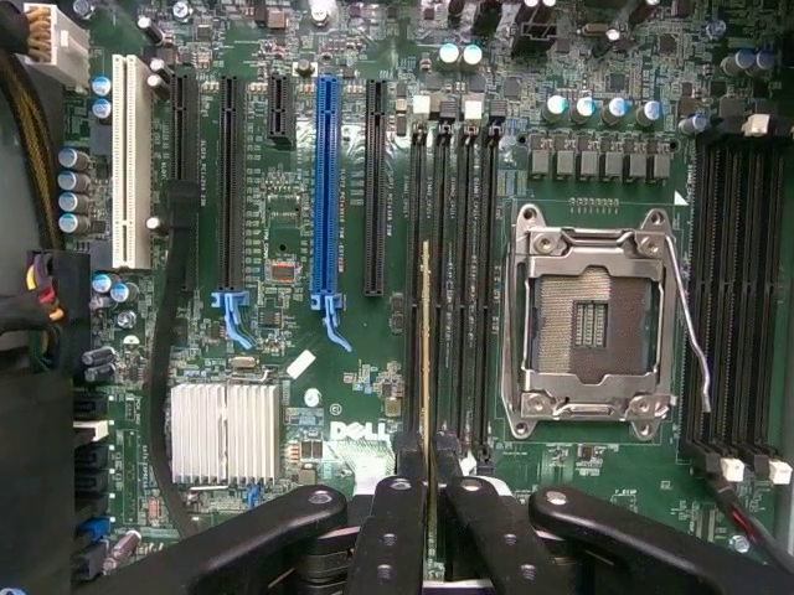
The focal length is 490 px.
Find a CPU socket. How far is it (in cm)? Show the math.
Pixel: (593, 325)
Endpoints: (587, 420), (591, 230)
Span in the image = sqrt((591 - 587)**2 + (420 - 230)**2) = 190 px
Real span ~ 8.3 cm
Depth = focal length * real span / span in the image = 490 * 8.3 / 190 = 21.4 cm
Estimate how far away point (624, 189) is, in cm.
21.3
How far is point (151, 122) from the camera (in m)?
0.208
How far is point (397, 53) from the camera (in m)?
0.209
